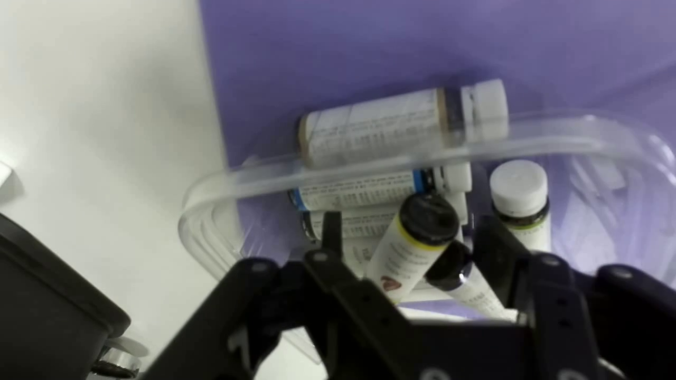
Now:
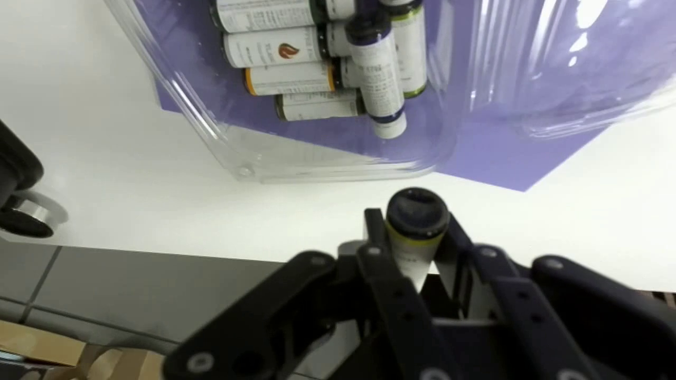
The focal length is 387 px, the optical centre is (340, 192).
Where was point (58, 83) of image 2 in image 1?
[150, 263]
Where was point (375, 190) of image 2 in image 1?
hidden
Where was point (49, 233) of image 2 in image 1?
[132, 376]
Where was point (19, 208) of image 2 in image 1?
[106, 358]
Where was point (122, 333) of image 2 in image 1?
out of view
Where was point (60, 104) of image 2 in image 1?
[151, 276]
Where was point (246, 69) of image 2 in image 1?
hidden
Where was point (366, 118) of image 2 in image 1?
hidden
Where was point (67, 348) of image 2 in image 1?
out of view
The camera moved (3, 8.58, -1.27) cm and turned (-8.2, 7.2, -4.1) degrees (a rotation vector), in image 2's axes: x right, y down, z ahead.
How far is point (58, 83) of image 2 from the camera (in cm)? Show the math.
Match in image 1: (150, 263)
Lens distortion: small
Without the rotation = (150, 263) rotated by (8.2, -7.2, 4.1) degrees = (86, 194)
Shift in y = 194 - 83 = 111 px
Pixels from centre = 194 - 192 = 2 px
Depth = (focal length * move down - pixels from centre * move ahead) / shift = (387 * 8.58 - 2 * (-1.27)) / 111 = (3320.46 - (-2.54)) / 111 = 3323 / 111 = 29.9 cm
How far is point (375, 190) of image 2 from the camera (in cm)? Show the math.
Match in image 1: hidden, so can't triangulate
Depth by eye: about 38.8 cm
